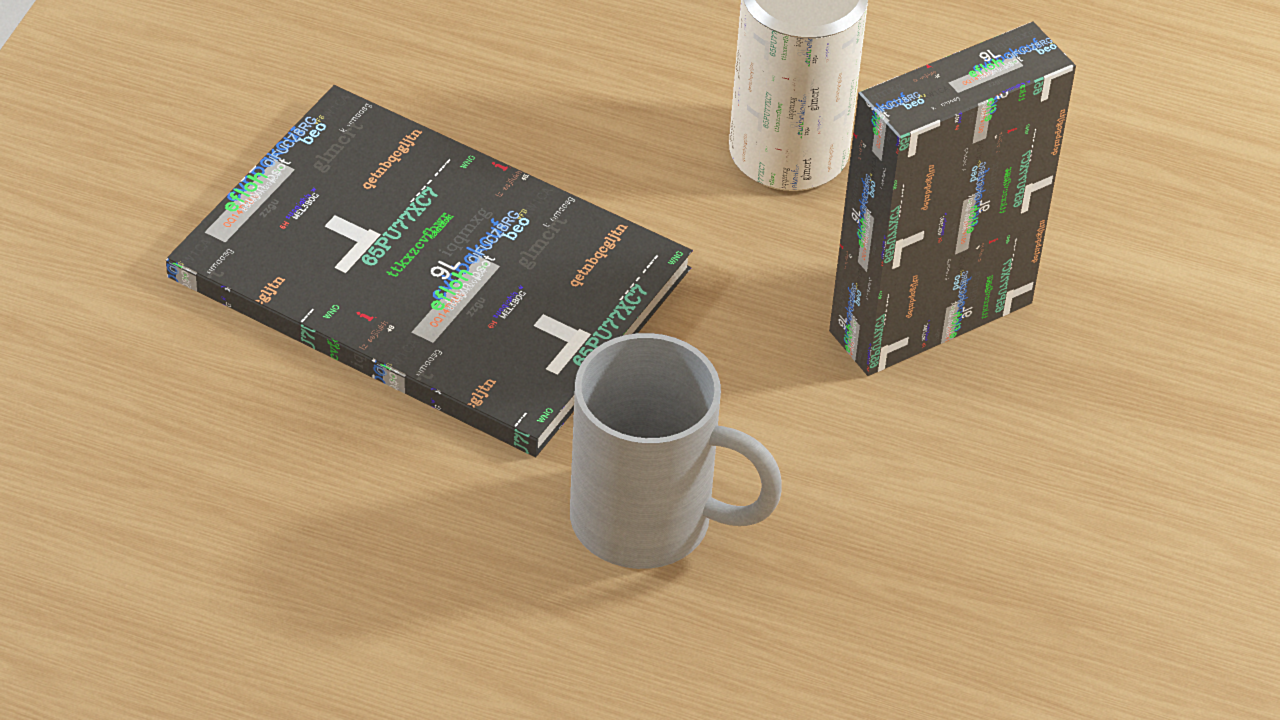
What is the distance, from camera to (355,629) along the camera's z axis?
1.699 m

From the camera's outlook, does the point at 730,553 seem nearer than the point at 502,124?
Yes

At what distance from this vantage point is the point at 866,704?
5.516 ft

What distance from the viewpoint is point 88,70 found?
6.388ft

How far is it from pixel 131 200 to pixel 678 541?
376 millimetres

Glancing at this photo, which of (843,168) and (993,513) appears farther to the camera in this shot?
(843,168)

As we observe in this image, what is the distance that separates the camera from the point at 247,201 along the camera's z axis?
186.6cm

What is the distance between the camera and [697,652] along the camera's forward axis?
1.698 metres

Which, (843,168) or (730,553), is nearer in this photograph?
(730,553)

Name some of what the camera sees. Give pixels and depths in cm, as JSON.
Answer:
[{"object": "box", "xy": [949, 196], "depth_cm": 174.7}, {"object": "mug", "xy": [654, 478], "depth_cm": 167.8}]

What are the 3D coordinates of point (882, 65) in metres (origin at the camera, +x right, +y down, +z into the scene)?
(0.137, -0.166, 1.976)

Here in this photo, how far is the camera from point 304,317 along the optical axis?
5.946ft

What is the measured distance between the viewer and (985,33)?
1997 mm

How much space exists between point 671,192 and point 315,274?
0.205m

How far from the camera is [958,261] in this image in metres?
1.792

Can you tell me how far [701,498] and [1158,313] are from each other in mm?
299

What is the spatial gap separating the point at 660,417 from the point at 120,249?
0.319 metres

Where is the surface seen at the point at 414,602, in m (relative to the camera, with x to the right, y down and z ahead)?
(-0.110, 0.118, 1.711)
